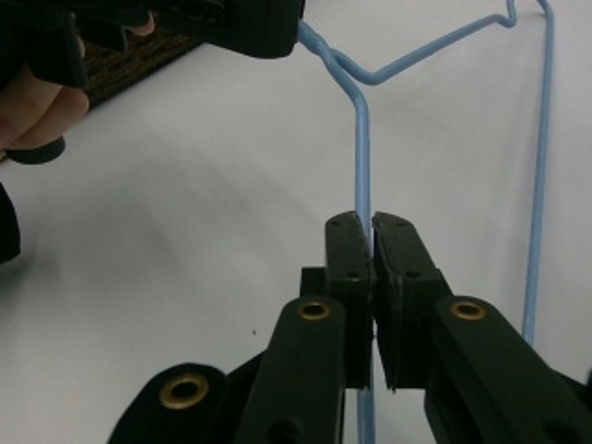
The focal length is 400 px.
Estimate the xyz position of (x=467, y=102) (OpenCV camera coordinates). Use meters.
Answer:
(0.103, -0.072, 0.232)

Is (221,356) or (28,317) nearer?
(221,356)

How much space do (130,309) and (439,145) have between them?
18.9cm

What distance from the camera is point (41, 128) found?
19.7cm

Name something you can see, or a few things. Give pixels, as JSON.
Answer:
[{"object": "wire", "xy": [363, 147]}]

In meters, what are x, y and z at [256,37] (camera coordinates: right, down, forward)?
(-0.012, -0.054, 0.120)

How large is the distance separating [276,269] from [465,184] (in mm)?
107

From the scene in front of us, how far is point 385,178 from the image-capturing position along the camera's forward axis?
218 millimetres

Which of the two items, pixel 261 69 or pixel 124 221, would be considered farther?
pixel 261 69

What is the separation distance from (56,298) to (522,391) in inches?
9.77

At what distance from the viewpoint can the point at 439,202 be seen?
0.656 ft

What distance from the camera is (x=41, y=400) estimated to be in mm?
202

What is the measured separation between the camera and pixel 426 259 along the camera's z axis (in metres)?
0.082

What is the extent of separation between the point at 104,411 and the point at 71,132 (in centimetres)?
22.8

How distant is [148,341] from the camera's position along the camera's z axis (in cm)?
20.3

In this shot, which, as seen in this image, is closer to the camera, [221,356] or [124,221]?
[221,356]

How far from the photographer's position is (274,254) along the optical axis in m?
0.211

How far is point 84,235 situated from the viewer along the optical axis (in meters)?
0.259
